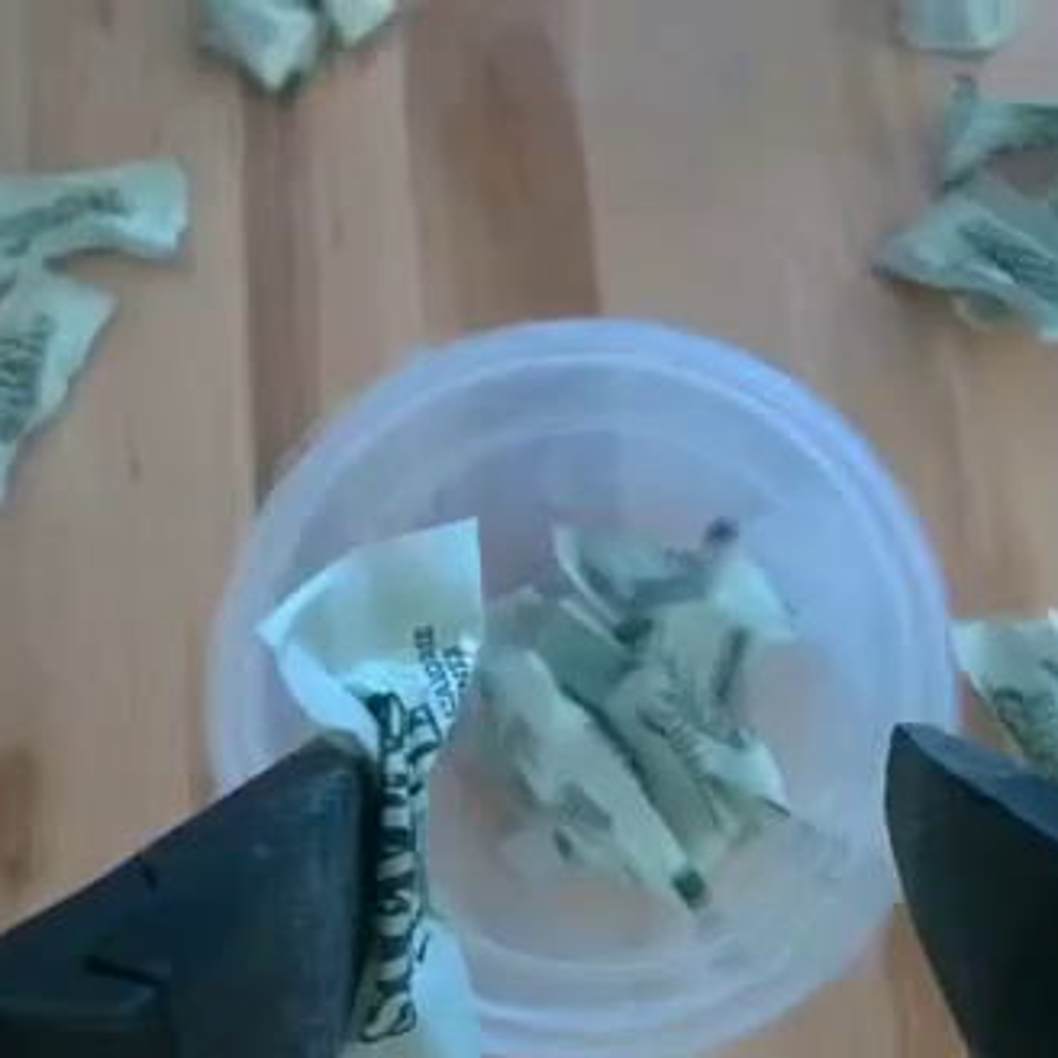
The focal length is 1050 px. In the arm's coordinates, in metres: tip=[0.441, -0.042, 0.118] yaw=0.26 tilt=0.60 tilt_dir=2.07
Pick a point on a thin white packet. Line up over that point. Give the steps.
Thin white packet: at (27, 220)
Spot straight below the gripper: (687, 788)
Error right in the picture ≈ -0.166 m
Error up in the picture ≈ 0.142 m
Picture right, in the arm's axes = (cos(yaw), sin(yaw)) = (cos(0.26), sin(0.26)) = (0.966, 0.257)
Picture up, in the arm's axes = (-sin(yaw), cos(yaw)) = (-0.257, 0.966)
Move = error right · picture right + error up · picture up = -0.166 · (0.966, 0.257) + 0.142 · (-0.257, 0.966) = (-0.197, 0.095) m
New position = tip + move = (0.441, -0.042) + (-0.197, 0.095) = (0.244, 0.053) m
Distance to move = √((-0.197)² + 0.095²) = 0.219 m
Lined up to begin with (within 0.02 m)? 0.219 ≥ 0.02, so no
